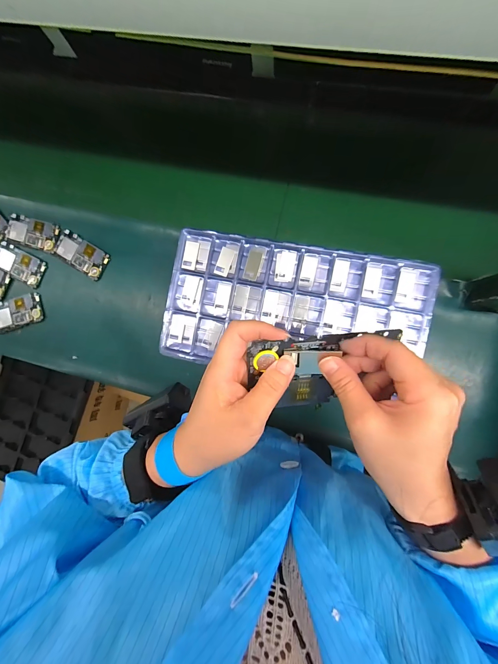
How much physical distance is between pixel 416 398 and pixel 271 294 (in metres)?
0.296

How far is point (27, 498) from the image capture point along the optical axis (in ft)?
0.728

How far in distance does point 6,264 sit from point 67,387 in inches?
17.52

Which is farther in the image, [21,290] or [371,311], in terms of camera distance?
[21,290]

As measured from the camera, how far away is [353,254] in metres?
0.425

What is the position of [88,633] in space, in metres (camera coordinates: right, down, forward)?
(-0.080, 0.151, 0.145)

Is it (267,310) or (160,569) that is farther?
(267,310)

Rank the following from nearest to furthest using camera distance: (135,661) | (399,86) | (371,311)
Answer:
(135,661) → (371,311) → (399,86)

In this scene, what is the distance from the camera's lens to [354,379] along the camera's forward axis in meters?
0.206

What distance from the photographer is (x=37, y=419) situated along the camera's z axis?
0.933 meters

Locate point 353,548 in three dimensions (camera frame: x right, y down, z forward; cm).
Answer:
(7.4, 15.2, 20.4)

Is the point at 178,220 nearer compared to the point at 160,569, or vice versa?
the point at 160,569

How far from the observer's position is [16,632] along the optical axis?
13.9 centimetres

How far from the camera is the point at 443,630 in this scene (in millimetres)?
169

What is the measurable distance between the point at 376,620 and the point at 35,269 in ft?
2.456

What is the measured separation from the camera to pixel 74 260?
23.87 inches

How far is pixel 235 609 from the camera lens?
15.6 centimetres

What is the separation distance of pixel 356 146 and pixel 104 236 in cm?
54.1

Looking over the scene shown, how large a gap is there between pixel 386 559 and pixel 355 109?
2.228 feet

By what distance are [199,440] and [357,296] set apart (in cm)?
31.6

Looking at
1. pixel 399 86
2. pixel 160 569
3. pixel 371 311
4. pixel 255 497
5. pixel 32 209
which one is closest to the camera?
pixel 160 569

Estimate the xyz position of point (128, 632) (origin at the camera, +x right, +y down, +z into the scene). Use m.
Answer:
(-0.063, 0.156, 0.151)

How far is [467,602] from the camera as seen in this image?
189 millimetres
